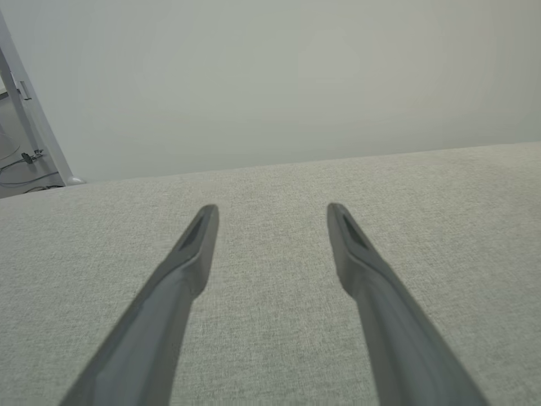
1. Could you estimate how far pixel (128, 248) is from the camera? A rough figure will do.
about 24 cm
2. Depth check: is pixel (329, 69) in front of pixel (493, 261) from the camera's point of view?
no
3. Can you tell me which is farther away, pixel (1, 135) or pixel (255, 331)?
pixel (1, 135)
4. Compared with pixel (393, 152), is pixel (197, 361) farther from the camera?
no
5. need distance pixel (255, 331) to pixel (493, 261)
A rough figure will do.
about 20 cm
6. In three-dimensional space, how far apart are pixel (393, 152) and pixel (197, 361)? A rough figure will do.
about 62 cm
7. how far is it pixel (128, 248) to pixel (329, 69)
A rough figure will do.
about 47 cm
